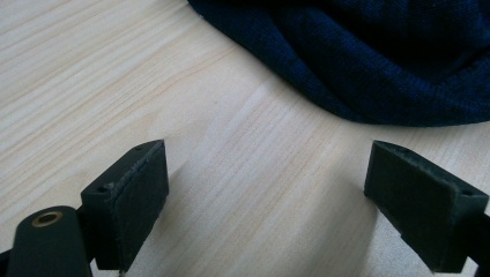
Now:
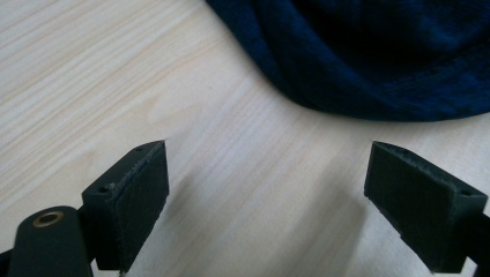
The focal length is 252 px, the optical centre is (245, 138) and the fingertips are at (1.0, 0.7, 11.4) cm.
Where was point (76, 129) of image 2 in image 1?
[68, 146]
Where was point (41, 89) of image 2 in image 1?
[30, 101]
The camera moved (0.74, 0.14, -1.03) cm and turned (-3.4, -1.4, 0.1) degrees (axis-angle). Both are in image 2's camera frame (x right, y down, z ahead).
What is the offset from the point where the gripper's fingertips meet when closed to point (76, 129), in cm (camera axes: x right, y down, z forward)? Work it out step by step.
In image 1: (68, 146)
Lens distortion: small
With the camera's turn undone = (68, 146) rotated by (3.4, 1.4, -0.1) degrees = (77, 131)
Disparity in y = 131 - 129 = 2 px, too small to triangulate
Estimated depth ≈ 12.7 cm
Right of the camera = (x - centre x) × depth / focal length = (76 - 245) × 12.7 / 252 = -8.5 cm
Down from the camera = (y - centre y) × depth / focal length = (129 - 138) × 12.7 / 252 = -0.5 cm
From the fingertips = (right, down, depth) - fingertips = (-8.5, -0.5, 12.7) - (1.0, 0.7, 11.4) = (-9.5, -1.2, 1.3) cm
Between the fingers? no
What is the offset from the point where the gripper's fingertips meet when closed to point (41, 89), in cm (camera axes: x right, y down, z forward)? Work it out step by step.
In image 1: (30, 101)
Lens distortion: small
With the camera's turn undone = (30, 101) rotated by (3.4, 1.4, -0.1) degrees = (38, 87)
Disparity in x = 38 - 41 = -3 px, too small to triangulate
Estimated depth ≈ 13.7 cm
Right of the camera = (x - centre x) × depth / focal length = (41 - 245) × 13.7 / 252 = -11.1 cm
Down from the camera = (y - centre y) × depth / focal length = (89 - 138) × 13.7 / 252 = -2.7 cm
From the fingertips = (right, down, depth) - fingertips = (-11.1, -2.7, 13.7) - (1.0, 0.7, 11.4) = (-12.1, -3.4, 2.3) cm
Between the fingers? no
